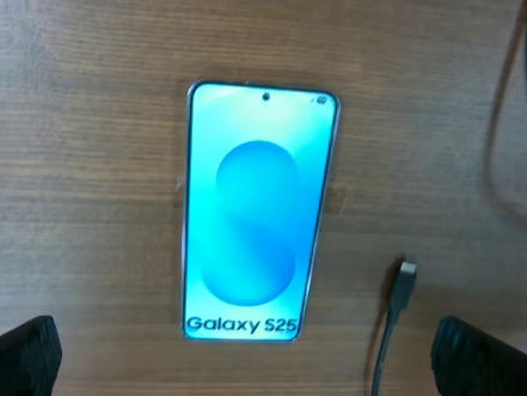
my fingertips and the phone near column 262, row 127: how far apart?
Approximately 111 mm
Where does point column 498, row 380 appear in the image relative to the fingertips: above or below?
Below
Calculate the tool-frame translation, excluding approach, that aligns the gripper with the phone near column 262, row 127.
6 mm to the right / 22 mm up
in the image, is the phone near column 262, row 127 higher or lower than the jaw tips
Higher
